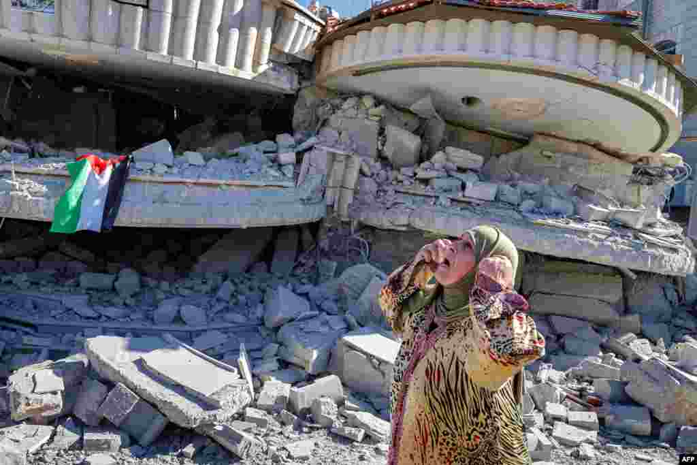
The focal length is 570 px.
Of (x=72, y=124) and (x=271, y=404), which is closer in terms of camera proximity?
(x=271, y=404)

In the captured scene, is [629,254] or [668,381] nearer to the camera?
[668,381]

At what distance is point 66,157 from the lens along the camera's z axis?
718 centimetres

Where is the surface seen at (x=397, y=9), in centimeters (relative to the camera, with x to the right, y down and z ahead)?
(65, -291, 741)

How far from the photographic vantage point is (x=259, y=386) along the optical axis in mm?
5543

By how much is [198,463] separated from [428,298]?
2.88 metres

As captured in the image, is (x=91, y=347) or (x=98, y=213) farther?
(x=98, y=213)

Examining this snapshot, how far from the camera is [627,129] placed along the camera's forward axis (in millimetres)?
8812

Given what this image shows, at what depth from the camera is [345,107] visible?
8812mm

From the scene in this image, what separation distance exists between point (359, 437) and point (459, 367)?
9.80ft

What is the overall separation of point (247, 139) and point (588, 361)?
6.82 meters

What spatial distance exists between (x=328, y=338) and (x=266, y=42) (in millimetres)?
4321

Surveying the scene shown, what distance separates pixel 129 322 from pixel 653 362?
5.80 metres

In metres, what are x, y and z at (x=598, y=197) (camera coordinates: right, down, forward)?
(3.90, -0.55, 8.83)

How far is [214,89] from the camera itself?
382 inches

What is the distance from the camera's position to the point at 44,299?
6.71 metres

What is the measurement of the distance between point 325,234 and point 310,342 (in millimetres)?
2860

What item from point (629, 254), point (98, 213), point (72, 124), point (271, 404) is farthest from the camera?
point (72, 124)

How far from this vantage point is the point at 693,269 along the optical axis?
934 cm

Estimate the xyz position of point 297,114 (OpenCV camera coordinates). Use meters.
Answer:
(-0.83, -1.91, 9.10)

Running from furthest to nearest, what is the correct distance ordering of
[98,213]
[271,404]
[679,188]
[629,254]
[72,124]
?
[679,188]
[72,124]
[629,254]
[98,213]
[271,404]

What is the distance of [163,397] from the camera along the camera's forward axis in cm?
472

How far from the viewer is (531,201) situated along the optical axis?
27.0 ft
